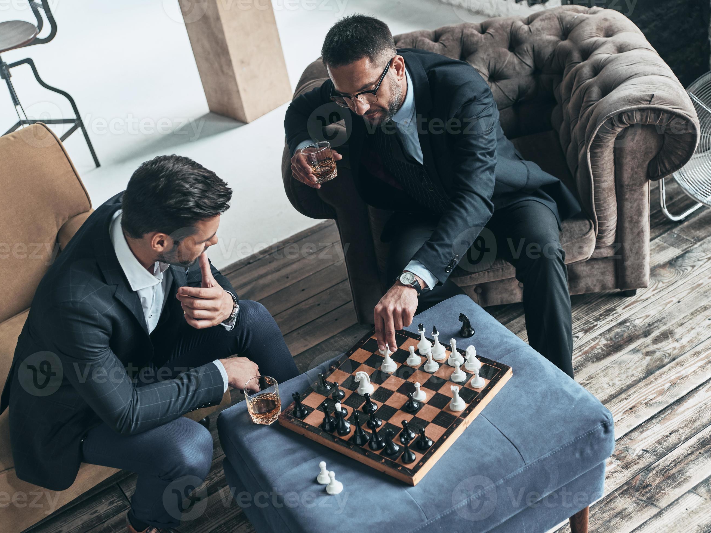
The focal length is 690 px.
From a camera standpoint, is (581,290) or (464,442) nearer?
(464,442)

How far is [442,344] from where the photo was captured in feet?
5.85

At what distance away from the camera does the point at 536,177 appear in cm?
220

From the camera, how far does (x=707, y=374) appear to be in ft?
7.05

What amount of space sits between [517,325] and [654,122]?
0.84 metres

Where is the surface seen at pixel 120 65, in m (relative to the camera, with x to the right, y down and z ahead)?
(-2.05, -1.75, 6.02)

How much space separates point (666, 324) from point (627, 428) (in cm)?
52

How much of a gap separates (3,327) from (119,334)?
683 mm

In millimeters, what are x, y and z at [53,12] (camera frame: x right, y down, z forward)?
(-3309, -2786, 7597)

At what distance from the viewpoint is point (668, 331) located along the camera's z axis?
2341mm

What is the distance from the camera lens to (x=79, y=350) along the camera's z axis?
1566mm

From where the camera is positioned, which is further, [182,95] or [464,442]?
[182,95]

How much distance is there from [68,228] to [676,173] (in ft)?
7.55

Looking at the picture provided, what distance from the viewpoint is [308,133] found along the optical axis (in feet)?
7.85

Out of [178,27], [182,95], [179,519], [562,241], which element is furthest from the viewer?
[178,27]

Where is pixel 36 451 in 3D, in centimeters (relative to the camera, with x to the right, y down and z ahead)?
(-79, 46, 171)

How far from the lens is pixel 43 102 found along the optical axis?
5.64 m

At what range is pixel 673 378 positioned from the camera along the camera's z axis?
2.16m

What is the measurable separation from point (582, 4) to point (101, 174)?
2978mm

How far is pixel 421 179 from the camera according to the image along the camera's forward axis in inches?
84.8

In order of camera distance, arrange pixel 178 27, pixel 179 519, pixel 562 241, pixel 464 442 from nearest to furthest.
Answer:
pixel 464 442, pixel 179 519, pixel 562 241, pixel 178 27

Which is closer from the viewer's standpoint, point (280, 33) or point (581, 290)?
point (581, 290)

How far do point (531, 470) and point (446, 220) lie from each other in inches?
29.8
